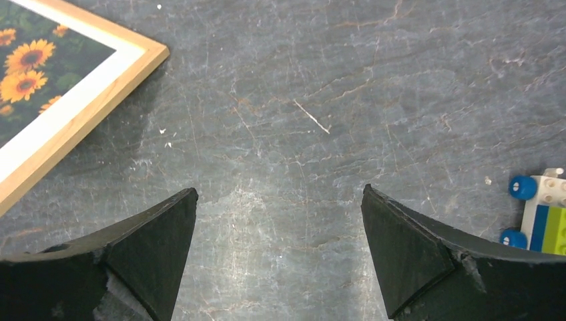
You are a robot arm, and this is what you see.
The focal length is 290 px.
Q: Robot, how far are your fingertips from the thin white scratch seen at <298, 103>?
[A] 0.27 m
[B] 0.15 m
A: A
